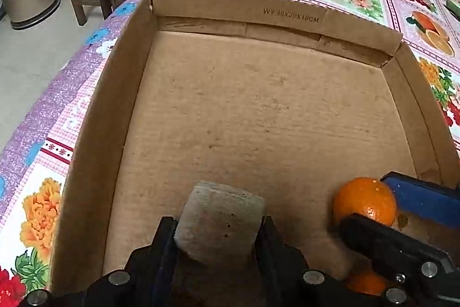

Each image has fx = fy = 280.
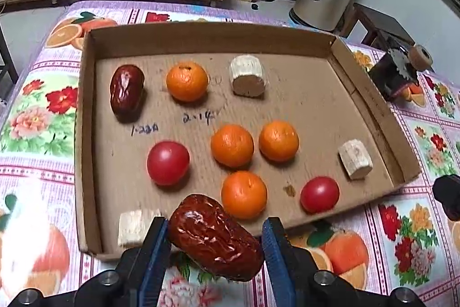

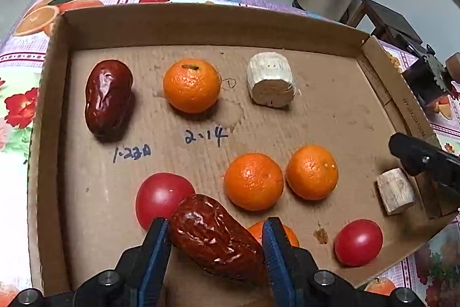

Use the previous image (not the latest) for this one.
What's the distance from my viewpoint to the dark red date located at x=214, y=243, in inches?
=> It's about 4.0 inches away.
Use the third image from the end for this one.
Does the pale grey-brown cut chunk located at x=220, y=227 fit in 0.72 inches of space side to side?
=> no
